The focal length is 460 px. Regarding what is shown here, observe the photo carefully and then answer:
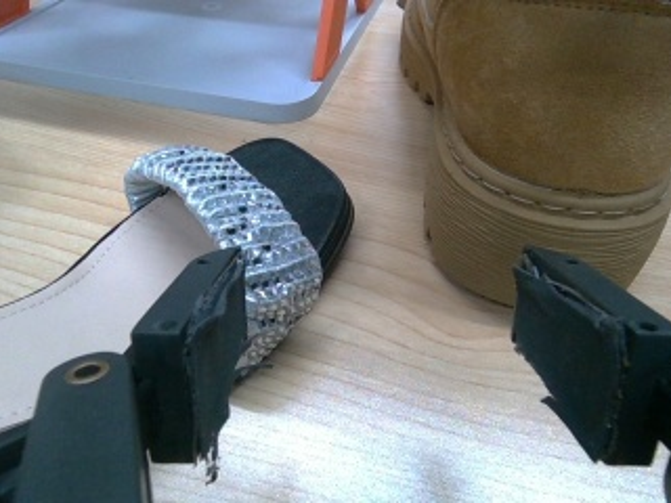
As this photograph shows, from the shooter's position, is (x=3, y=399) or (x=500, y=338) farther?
(x=500, y=338)

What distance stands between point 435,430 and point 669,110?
11.6 cm

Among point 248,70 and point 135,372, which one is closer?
point 135,372

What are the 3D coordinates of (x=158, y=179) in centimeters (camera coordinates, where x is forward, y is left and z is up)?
(15.4, 6.0, 2.4)

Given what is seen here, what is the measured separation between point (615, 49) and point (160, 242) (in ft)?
0.52

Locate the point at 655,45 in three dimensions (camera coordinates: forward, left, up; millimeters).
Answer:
(116, -83, 54)

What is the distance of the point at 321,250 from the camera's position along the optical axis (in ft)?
0.55

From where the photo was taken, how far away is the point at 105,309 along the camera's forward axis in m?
0.15

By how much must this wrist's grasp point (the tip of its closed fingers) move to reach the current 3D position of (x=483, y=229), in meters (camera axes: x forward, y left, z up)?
(0.042, -0.040, 0.014)

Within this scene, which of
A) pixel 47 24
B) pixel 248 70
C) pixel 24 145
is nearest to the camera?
pixel 24 145

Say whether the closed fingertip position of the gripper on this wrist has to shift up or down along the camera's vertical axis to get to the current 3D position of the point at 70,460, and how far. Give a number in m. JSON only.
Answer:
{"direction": "down", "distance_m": 0.016}

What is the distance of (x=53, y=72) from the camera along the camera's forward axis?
0.28 m

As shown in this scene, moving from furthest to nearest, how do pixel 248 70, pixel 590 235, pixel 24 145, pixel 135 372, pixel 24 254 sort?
pixel 248 70
pixel 24 145
pixel 24 254
pixel 590 235
pixel 135 372

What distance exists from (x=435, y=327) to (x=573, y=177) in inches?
2.72

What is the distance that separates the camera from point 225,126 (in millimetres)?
255

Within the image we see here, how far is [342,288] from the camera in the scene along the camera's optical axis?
0.18m

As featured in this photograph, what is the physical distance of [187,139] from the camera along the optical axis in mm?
246

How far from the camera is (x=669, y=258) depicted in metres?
0.19

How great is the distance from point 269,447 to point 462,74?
0.443 ft

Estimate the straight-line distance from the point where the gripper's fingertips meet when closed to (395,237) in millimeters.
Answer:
88

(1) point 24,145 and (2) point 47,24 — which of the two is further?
(2) point 47,24

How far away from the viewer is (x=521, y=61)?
131 mm

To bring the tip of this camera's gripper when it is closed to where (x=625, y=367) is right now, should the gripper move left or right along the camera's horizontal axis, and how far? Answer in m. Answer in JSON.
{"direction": "right", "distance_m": 0.033}

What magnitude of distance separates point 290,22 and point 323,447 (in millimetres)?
299

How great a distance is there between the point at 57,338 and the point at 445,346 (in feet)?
0.41

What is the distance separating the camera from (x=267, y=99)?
254 millimetres

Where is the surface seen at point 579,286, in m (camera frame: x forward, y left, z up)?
(0.078, -0.042, -0.006)
